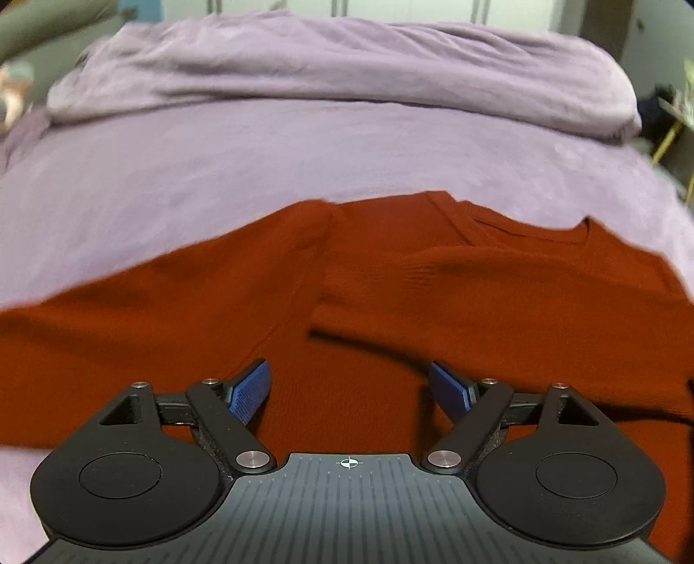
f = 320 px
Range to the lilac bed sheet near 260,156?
Roughly 342 millimetres from the viewpoint.

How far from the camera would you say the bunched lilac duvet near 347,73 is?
Somewhere near 453 millimetres.

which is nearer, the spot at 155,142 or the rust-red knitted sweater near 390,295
The rust-red knitted sweater near 390,295 sits closer.

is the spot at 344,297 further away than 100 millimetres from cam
yep

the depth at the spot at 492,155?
Close to 374 millimetres.

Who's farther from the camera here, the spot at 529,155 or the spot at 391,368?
The more distant is the spot at 529,155.

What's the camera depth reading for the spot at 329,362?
The camera is 178 millimetres from the spot at 329,362.

